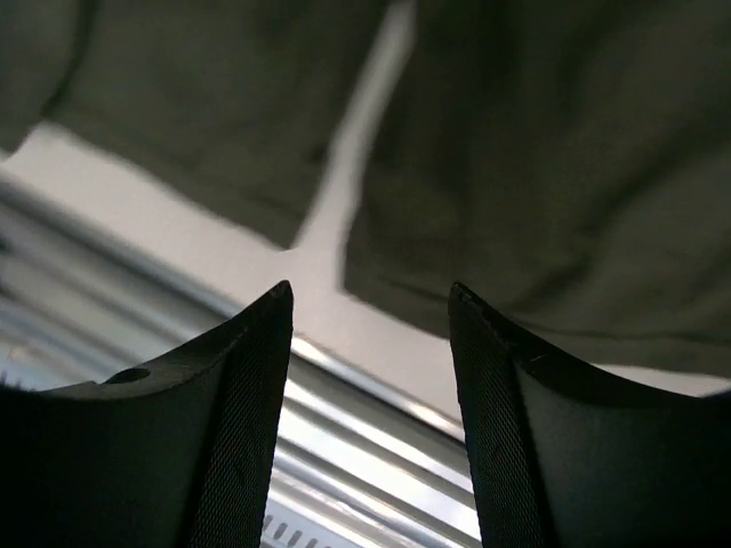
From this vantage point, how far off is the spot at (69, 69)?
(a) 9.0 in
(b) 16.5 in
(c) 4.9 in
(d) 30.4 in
(a)
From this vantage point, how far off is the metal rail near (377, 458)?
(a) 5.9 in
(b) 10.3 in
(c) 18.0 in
(b)
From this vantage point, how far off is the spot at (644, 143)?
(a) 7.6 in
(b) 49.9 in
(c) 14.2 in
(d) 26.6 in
(a)
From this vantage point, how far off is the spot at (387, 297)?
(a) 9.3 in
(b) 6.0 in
(a)
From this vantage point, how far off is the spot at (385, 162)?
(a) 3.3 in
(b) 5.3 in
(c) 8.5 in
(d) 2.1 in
(c)
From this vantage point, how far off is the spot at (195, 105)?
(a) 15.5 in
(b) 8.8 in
(b)
